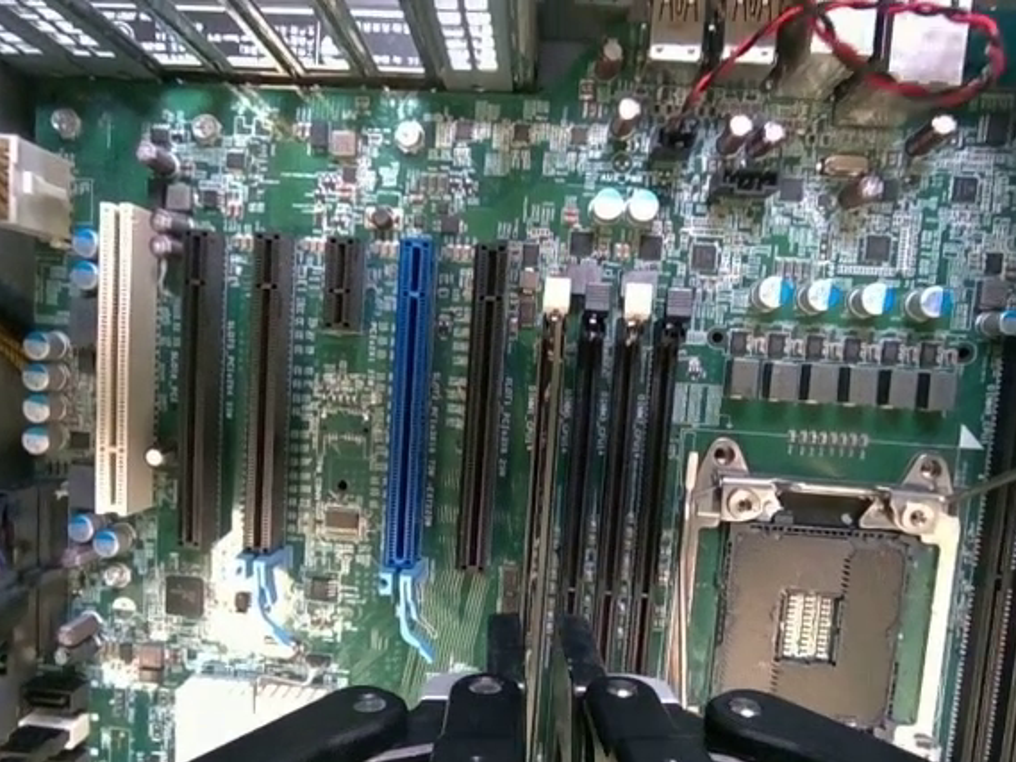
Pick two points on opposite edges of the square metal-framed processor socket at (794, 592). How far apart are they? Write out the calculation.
Real size ~ 7.7 cm
Edge pixels: (679, 582), (952, 607)
Size in the image = sqrt((952 - 679)**2 + (607 - 582)**2) = 274 px
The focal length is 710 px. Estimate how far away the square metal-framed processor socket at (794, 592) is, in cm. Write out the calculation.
Distance from the camera = focal length * real size / size in the image = 710 * 7.7 / 274 = 20.0 cm
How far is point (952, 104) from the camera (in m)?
0.183
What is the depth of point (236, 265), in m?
0.201
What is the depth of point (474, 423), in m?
0.192
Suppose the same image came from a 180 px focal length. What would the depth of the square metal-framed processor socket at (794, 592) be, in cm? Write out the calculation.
Distance from the camera = focal length * real size / size in the image = 180 * 7.7 / 274 = 5.1 cm
